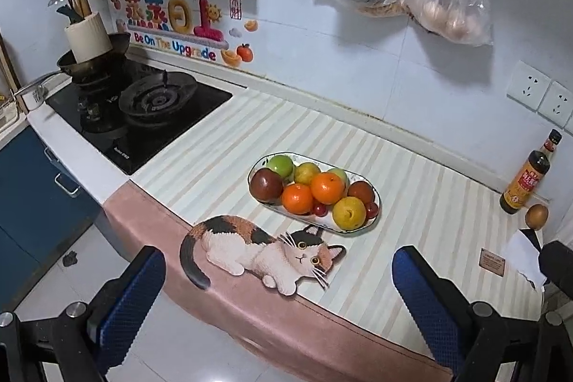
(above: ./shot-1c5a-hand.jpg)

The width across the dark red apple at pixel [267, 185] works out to 6.3 centimeters.
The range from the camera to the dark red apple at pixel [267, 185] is 53.2 centimeters.
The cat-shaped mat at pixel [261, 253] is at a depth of 51.6 centimeters.
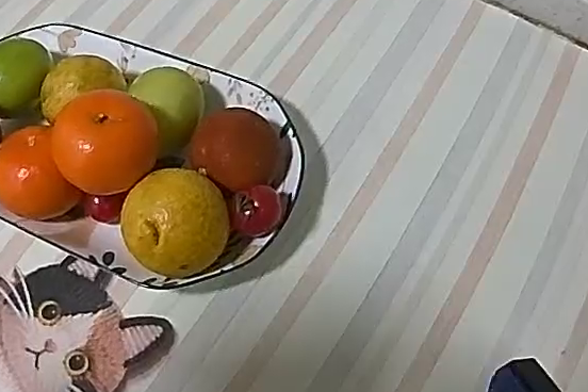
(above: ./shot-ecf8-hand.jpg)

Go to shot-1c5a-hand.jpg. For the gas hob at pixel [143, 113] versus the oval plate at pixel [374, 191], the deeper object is the gas hob.
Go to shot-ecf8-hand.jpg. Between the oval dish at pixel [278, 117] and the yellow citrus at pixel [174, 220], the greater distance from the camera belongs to the oval dish.
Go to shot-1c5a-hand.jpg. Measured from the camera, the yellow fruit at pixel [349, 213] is 50.0 centimeters away.
